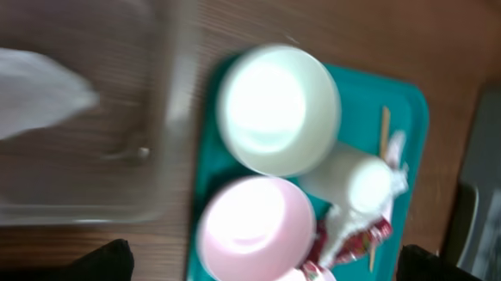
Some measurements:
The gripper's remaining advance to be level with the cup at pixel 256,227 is 18.1 cm.
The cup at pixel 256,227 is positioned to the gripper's left.
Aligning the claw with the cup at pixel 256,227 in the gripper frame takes 1.1 cm to the left and 14.3 cm down.
